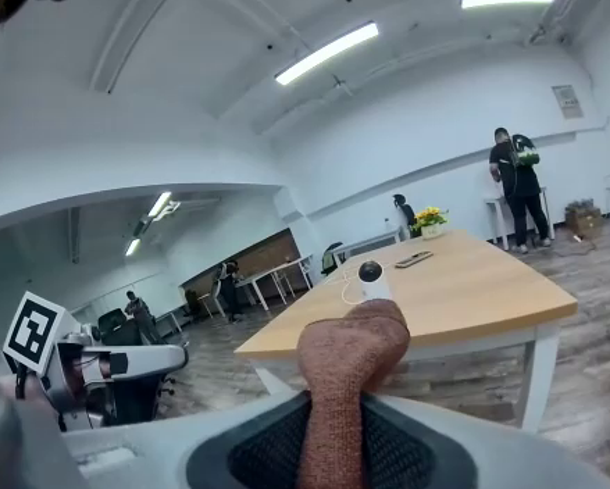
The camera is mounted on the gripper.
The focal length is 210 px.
### How far does the camera sit from the point at (167, 207)?
A) 1513 centimeters
B) 2914 centimeters
C) 408 centimeters
D) 785 centimeters
C) 408 centimeters

### How far does the camera sit from the point at (234, 170)?
A) 300 centimeters
B) 614 centimeters
C) 2574 centimeters
D) 1257 centimeters
A) 300 centimeters

### How far does the camera sit from the point at (356, 236)?
A) 262 centimeters
B) 374 centimeters
C) 184 centimeters
D) 129 centimeters
B) 374 centimeters

### How far does the camera sit from the point at (188, 146)?
A) 248 centimeters
B) 350 centimeters
C) 176 centimeters
D) 124 centimeters
A) 248 centimeters

